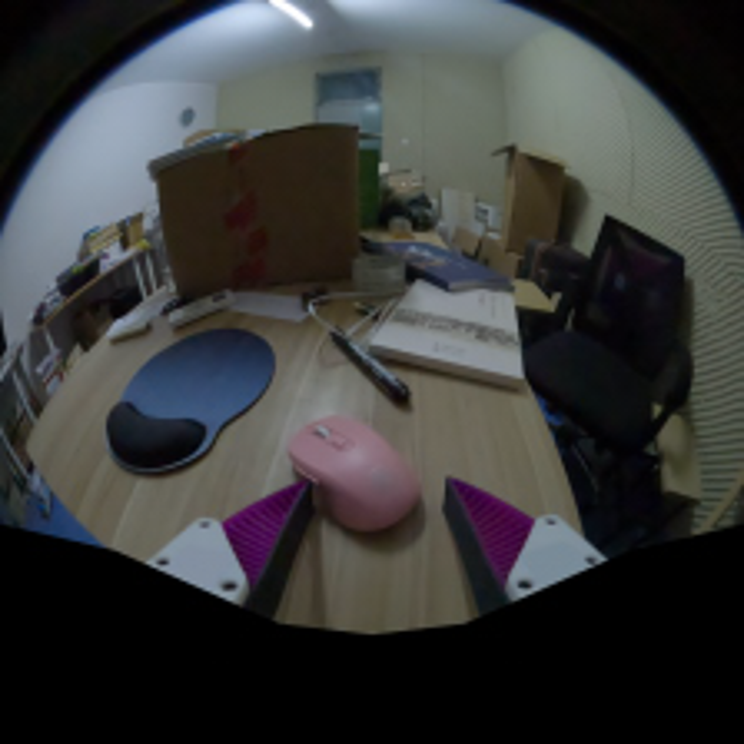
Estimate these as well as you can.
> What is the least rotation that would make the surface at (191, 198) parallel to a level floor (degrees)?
Around 89°.
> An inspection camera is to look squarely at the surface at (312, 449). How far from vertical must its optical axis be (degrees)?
Around 13°.
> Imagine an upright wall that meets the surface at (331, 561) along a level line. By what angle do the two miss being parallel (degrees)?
Around 90°.
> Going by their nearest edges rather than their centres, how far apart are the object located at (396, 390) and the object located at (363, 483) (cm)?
Around 6.6 cm.
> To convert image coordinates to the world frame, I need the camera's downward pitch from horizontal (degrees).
Around 38°.
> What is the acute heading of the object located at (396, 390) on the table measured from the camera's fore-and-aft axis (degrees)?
Around 34°.
